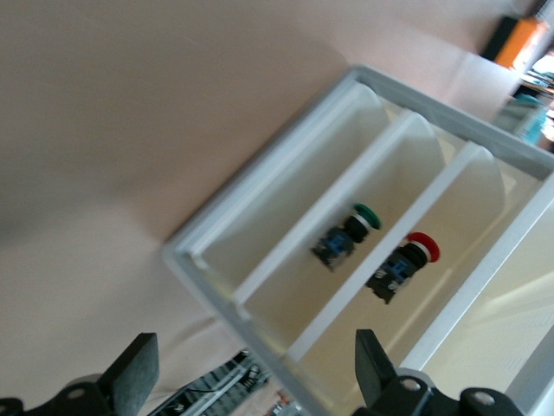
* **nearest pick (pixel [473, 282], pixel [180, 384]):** pixel [473, 282]
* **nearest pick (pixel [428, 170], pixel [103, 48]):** pixel [103, 48]
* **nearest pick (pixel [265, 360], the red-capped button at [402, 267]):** pixel [265, 360]
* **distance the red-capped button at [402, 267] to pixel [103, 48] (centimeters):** 28
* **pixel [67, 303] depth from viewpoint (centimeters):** 28
